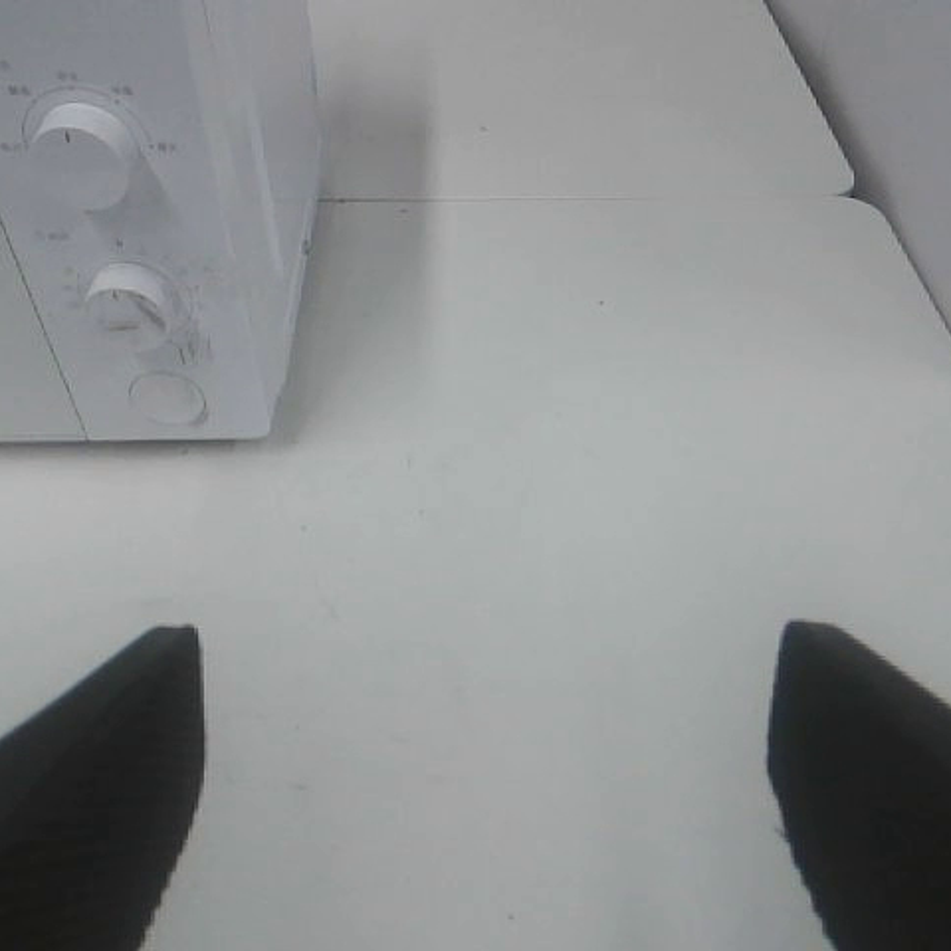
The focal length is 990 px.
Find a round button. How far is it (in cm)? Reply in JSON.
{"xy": [165, 397], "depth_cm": 48.9}
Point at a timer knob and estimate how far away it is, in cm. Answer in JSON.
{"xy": [135, 306], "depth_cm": 42.7}
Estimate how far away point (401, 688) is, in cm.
43.3
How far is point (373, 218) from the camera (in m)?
0.681
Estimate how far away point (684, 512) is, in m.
0.506
